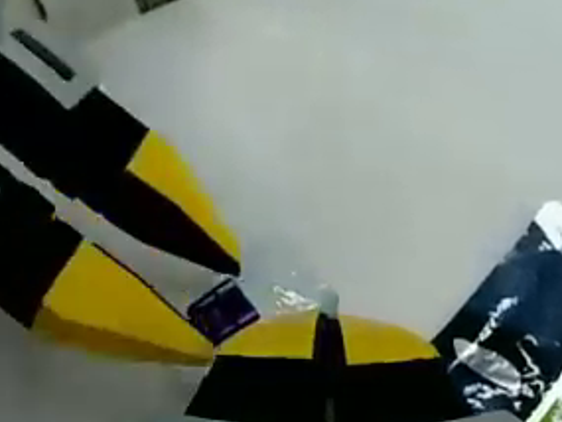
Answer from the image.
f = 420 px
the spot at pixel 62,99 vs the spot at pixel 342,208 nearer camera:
The spot at pixel 62,99
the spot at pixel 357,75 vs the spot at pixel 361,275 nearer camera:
The spot at pixel 361,275
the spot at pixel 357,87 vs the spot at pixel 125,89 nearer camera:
The spot at pixel 357,87
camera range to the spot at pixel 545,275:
12.0 centimetres
